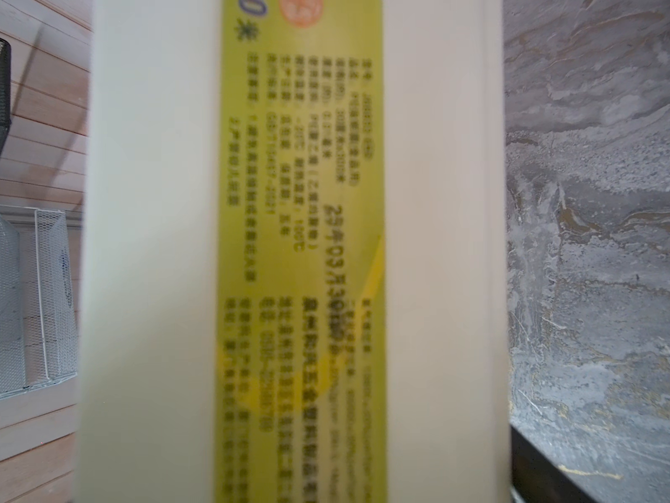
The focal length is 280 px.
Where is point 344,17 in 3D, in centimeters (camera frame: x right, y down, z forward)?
(0.2, -4.3, 5.5)

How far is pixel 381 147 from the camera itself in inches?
2.15

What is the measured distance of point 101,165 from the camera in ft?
0.167

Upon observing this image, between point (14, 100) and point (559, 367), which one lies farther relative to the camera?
point (14, 100)

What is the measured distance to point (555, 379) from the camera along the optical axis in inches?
9.60

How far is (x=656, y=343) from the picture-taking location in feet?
0.691

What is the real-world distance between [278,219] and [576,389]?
303mm

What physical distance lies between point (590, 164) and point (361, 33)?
0.270 meters

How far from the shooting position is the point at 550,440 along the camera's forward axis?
246 mm

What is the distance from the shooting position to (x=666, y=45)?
0.208 meters

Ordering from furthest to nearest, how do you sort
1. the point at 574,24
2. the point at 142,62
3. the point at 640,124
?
1. the point at 574,24
2. the point at 640,124
3. the point at 142,62

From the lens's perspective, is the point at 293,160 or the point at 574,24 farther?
the point at 574,24

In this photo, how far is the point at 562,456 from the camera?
0.242m

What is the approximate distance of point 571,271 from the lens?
237mm

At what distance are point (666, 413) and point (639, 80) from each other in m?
0.232

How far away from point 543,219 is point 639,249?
0.209 feet

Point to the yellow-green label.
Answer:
(299, 243)

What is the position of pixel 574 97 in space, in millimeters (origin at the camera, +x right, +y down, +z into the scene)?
(202, -121, 235)
